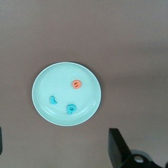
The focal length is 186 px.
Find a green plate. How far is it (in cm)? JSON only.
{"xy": [51, 81], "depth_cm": 54.5}
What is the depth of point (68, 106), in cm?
56.2
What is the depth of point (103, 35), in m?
0.51
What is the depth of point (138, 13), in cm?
49.1
